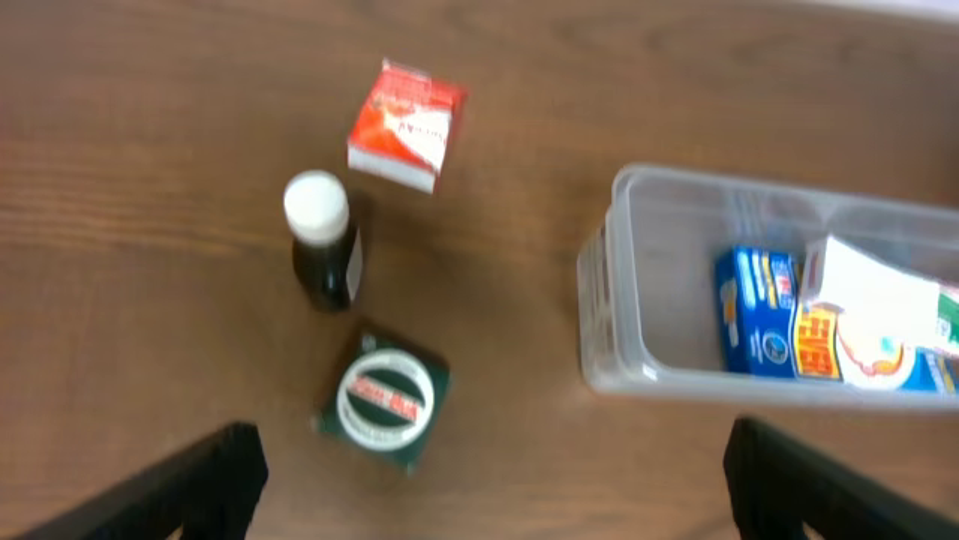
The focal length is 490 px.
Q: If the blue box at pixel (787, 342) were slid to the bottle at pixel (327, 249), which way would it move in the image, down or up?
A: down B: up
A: B
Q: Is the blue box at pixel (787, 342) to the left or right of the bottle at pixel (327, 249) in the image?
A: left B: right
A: B
